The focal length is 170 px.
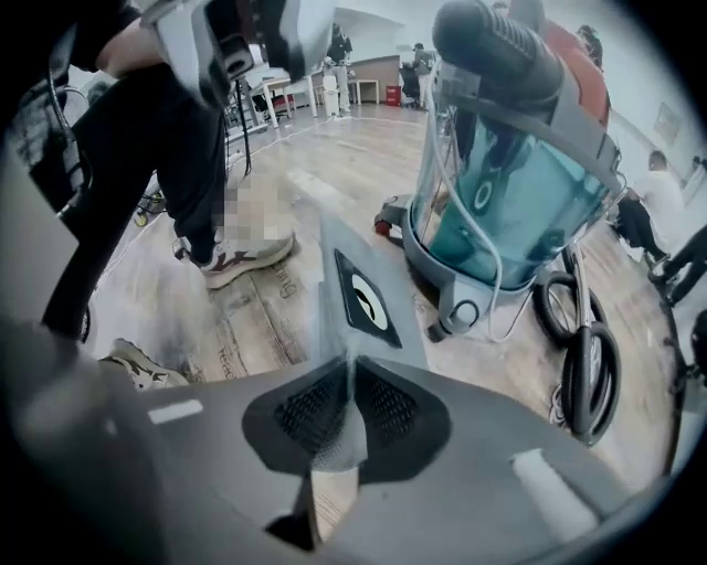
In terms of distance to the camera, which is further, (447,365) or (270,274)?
(270,274)

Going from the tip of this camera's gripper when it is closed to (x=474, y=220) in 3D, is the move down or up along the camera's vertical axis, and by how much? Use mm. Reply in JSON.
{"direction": "up", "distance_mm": 127}

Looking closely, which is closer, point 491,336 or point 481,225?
point 481,225

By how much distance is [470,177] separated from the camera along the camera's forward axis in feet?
0.520

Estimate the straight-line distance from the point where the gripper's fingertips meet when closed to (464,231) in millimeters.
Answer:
223

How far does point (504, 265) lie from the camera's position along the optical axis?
0.197 m

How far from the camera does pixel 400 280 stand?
0.363m

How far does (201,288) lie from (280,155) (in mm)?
1085

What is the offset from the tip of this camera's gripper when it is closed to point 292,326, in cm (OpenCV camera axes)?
(-11.7, 4.7, 21.7)

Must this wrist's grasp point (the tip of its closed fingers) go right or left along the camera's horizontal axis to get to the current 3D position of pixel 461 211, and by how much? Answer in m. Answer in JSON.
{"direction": "right", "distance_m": 0.146}

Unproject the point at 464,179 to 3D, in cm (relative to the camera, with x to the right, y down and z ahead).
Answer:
(13.6, -12.0, 16.4)

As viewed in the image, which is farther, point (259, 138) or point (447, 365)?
point (259, 138)

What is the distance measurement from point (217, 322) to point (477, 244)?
0.544m

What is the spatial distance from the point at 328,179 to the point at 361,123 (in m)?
1.523

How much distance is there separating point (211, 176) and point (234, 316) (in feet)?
0.995

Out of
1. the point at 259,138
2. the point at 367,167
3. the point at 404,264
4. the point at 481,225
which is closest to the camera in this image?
the point at 481,225

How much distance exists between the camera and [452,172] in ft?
0.556

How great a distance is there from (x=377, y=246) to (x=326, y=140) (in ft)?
3.976

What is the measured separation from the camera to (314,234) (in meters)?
0.462

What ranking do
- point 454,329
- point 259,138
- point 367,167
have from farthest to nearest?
point 259,138 → point 367,167 → point 454,329

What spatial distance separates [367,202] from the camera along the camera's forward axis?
1.755ft

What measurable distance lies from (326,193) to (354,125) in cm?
150.6

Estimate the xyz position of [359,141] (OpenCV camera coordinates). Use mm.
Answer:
(48, -967, 1001)

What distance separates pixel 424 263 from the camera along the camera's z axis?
29.1 cm

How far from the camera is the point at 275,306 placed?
1.146ft

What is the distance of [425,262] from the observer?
0.287 metres

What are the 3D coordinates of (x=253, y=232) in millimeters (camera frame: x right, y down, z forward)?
(-239, -108, 362)
